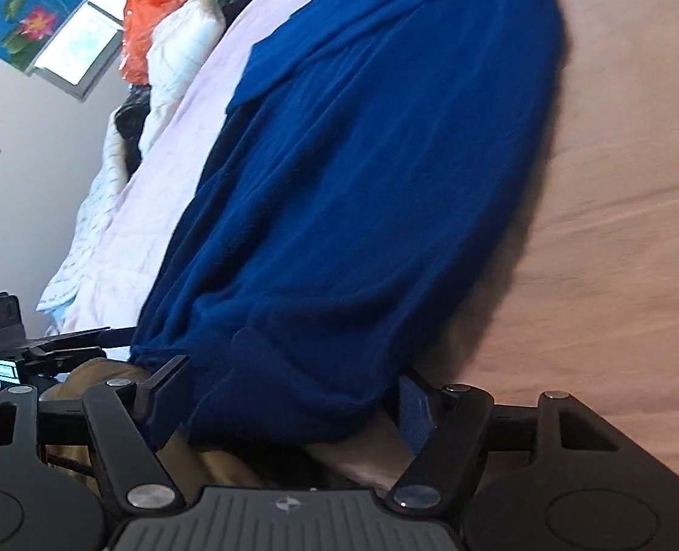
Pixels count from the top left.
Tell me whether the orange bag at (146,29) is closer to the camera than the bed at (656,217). No.
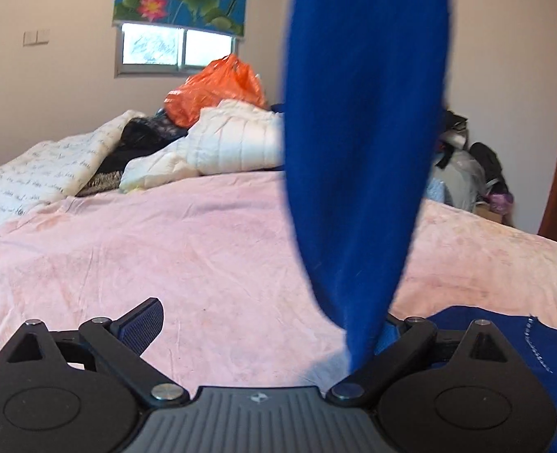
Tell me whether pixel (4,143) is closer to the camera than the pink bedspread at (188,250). No.
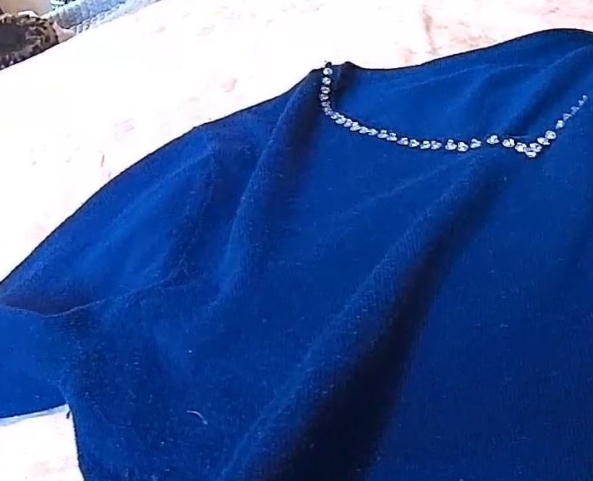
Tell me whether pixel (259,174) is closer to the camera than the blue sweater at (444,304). No.
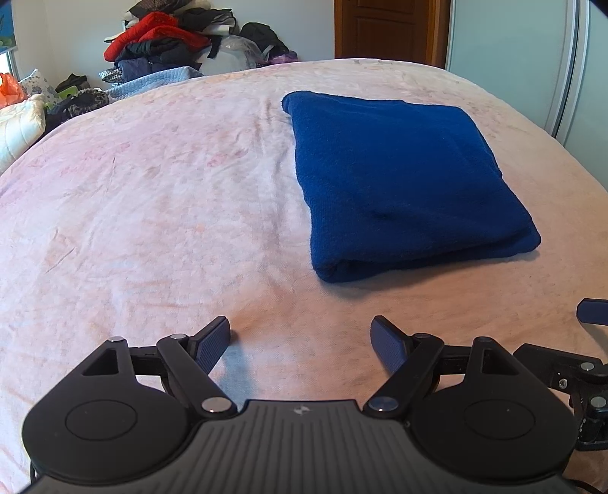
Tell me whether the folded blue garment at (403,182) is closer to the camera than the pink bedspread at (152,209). Yes.
